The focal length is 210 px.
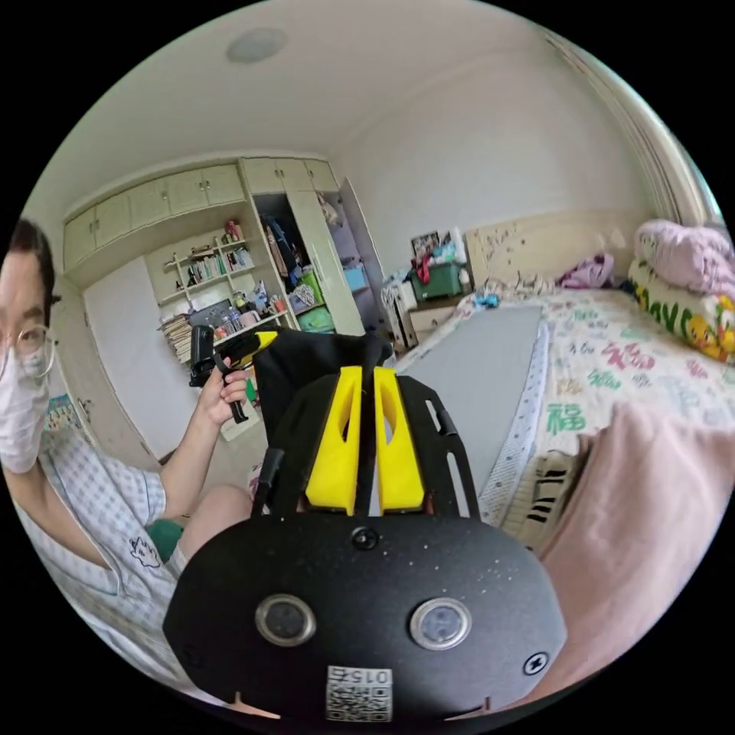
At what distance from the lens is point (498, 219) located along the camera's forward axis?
2.203 m

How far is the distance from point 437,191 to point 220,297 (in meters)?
3.912

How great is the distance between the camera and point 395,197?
9.519 feet

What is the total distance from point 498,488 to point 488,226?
333.5 cm

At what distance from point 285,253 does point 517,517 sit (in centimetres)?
388.6

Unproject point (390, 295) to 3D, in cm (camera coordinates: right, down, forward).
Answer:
(37.4, -117.6, 311.3)

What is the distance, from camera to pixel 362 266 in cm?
401.5

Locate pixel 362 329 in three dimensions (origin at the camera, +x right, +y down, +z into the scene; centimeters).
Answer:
(-6.8, -81.3, 397.7)

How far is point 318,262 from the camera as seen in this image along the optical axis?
3.375 meters

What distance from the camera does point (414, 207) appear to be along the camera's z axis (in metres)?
2.843

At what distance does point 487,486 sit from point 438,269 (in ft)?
9.643

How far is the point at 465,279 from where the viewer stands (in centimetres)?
267.3

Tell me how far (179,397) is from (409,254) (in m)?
4.643

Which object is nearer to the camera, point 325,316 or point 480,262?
point 480,262

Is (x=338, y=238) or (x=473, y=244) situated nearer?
(x=473, y=244)

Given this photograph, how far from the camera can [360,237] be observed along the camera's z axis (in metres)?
3.707

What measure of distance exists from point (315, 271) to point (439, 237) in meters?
2.114

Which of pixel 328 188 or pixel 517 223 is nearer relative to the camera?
pixel 517 223

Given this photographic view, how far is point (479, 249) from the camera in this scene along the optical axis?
2522mm

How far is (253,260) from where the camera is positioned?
10.311 feet

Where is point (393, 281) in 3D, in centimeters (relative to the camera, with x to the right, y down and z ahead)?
(41.6, -136.9, 303.1)
